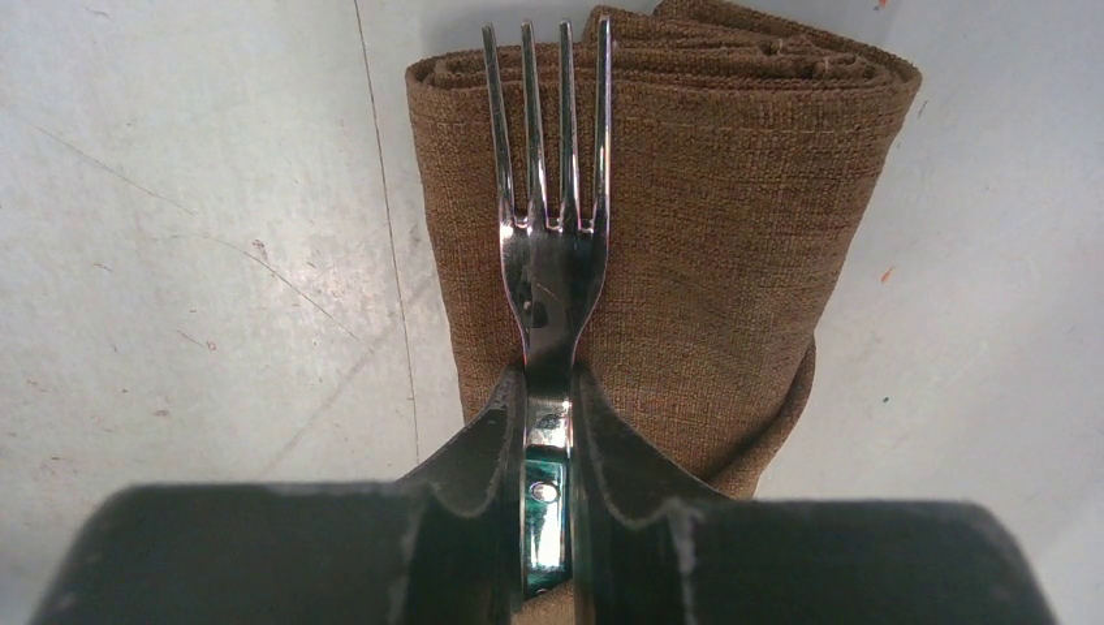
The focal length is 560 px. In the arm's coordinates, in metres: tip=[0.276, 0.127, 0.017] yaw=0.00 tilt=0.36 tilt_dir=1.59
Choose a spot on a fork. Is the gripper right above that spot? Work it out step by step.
Fork: pixel (553, 241)
Where the gripper would land: (551, 357)
Gap right in the image ≈ 0.001 m
Gap up in the image ≈ 0.043 m
Image right, in the arm's axes = (cos(yaw), sin(yaw)) = (cos(0.00), sin(0.00)) = (1.000, 0.000)
Image up, in the arm's axes = (-sin(yaw), cos(yaw)) = (0.000, 1.000)
Move = gap right * image right + gap up * image up = 0.001 * (1.000, 0.000) + 0.043 * (0.000, 1.000) = (0.001, 0.043) m
Goal = tip + move = (0.276, 0.127) + (0.001, 0.043) = (0.277, 0.170) m
Length of the move = sqrt(0.001^2 + 0.043^2) = 0.043 m
Lined up (within 0.02 m)? 0.043 >= 0.02, so no
